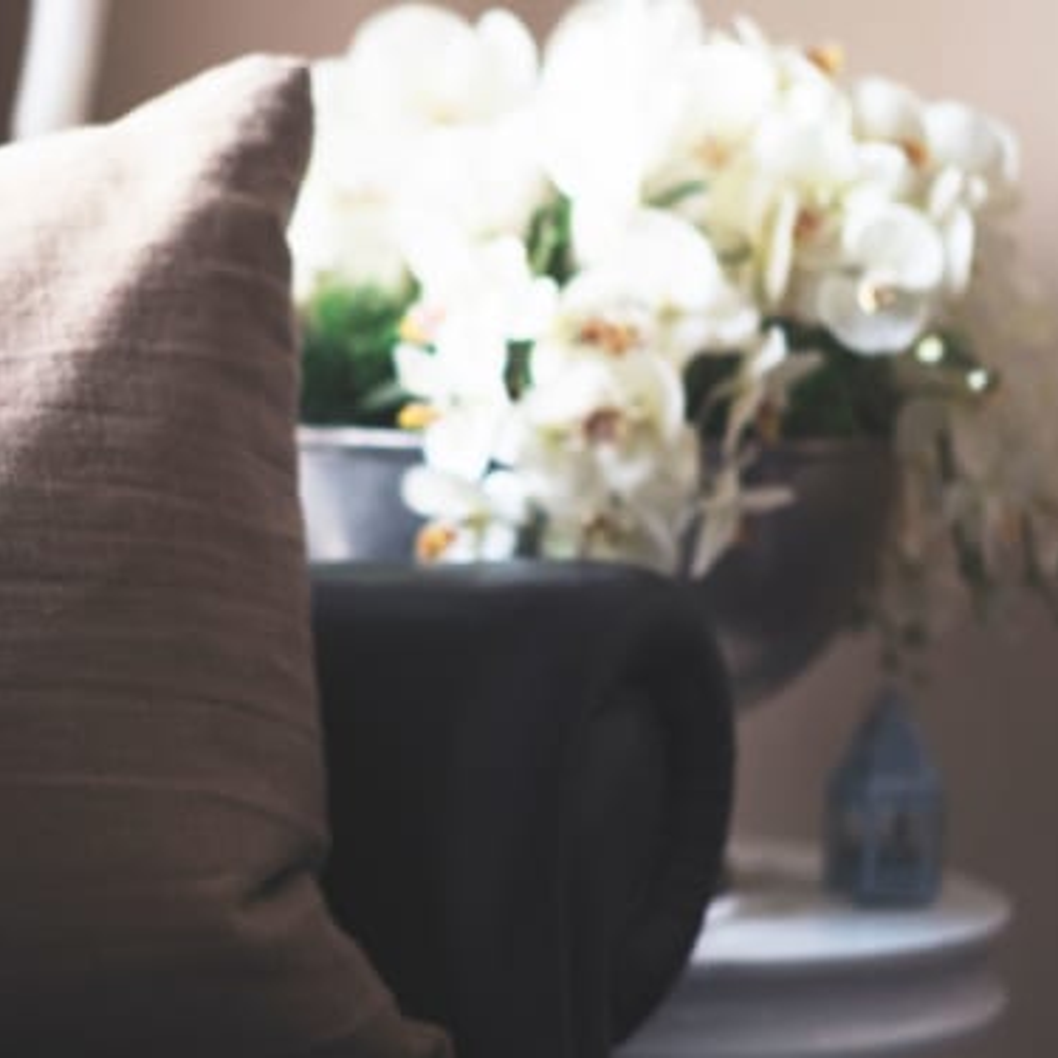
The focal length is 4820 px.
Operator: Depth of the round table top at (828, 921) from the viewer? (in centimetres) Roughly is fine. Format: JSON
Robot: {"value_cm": 320}
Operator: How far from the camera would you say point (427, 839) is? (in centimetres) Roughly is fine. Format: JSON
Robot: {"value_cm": 279}
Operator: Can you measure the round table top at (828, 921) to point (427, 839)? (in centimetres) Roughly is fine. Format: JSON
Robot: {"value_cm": 51}
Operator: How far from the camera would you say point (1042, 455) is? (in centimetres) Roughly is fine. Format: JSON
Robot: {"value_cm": 323}
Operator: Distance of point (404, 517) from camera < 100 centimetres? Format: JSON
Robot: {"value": false}
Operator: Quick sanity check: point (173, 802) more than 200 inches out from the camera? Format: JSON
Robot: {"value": false}
